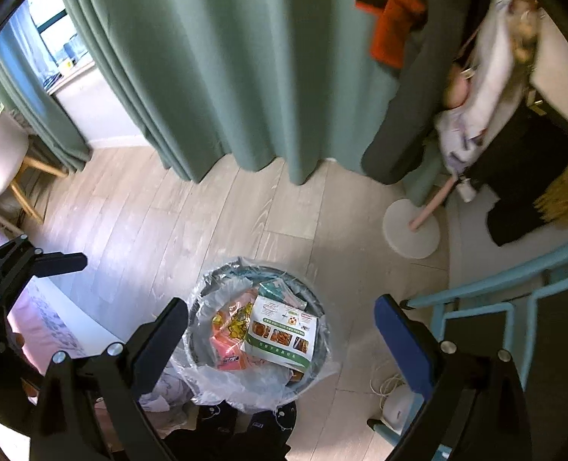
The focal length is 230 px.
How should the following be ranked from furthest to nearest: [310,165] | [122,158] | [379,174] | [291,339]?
[122,158]
[310,165]
[379,174]
[291,339]

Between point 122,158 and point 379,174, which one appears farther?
point 122,158

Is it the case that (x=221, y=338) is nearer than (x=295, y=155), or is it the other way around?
(x=221, y=338)

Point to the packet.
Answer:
[283, 335]

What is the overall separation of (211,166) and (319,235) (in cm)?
48.6

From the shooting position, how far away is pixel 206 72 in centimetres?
43.7

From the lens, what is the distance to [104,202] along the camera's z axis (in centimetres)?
82.4

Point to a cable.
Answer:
(382,391)

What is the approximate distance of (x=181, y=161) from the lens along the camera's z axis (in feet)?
2.319

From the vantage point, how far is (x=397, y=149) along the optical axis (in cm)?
36.8

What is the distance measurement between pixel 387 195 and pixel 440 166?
10.12 inches

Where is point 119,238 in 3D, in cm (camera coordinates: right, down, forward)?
(-64.2, 2.7, 74.0)

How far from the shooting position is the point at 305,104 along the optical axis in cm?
50.3

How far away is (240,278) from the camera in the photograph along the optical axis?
0.367m

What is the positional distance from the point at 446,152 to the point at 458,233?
45.0 cm

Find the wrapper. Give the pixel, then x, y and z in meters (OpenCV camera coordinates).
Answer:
[228, 346], at (-0.090, 0.186, 0.331)

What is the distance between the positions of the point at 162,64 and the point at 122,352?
660 mm

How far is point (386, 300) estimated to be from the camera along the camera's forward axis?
9.8cm

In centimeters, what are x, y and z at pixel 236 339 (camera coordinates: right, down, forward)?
(-7.5, 17.5, 33.6)

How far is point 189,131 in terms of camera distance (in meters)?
0.652
